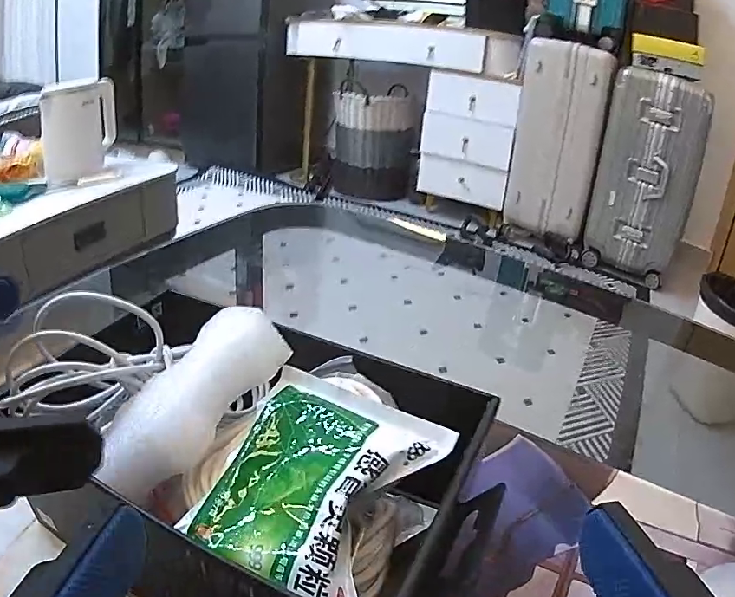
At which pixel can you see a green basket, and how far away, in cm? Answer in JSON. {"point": null, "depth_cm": null}
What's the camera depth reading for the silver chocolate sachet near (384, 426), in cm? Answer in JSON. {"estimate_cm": null}
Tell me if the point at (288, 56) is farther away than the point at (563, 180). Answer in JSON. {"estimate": true}
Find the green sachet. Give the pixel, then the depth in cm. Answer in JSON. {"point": [290, 496], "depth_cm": 15.4}
